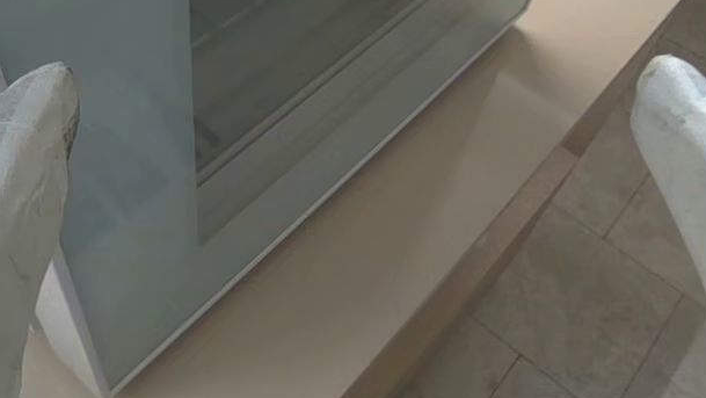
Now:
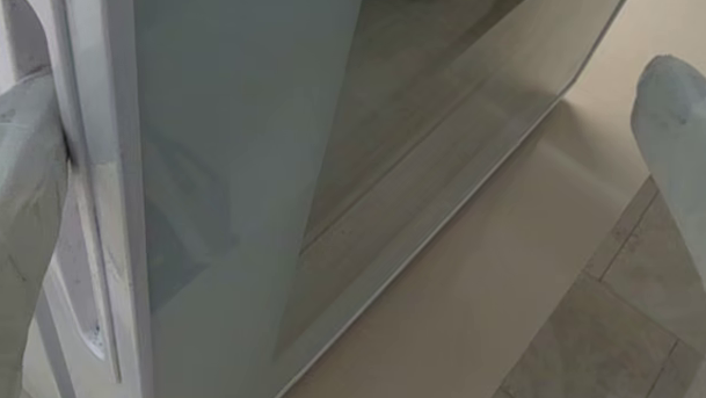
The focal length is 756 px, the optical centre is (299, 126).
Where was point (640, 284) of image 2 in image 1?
[645, 241]
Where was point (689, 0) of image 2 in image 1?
out of view
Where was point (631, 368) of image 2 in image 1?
[635, 322]
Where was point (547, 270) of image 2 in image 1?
[493, 184]
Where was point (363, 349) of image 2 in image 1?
[310, 254]
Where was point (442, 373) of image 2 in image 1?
[385, 275]
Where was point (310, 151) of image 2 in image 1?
[177, 5]
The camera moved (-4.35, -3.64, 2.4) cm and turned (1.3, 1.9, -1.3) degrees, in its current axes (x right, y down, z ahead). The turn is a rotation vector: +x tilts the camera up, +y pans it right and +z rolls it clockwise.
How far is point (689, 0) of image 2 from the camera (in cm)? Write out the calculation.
Same point in image 1: out of view, so can't triangulate
Depth by eye ≈ 64.3 cm
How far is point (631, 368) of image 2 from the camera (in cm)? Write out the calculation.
Same point in image 1: (635, 322)
Lens distortion: small
Without the rotation = (635, 322) rotated by (-1.3, -1.9, 1.3) degrees = (603, 345)
Parallax in x = 603 - 631 = -28 px
Pixels from centre = 603 - 299 = 304 px
Depth = (focal length · move right - pixels from centre · move ahead) / parallax = (756 · (-4.35) - 304 · 2.4) / (-28) = (-3288.6 - 729.6) / (-28) = -4018.2 / (-28) = 143.5 cm
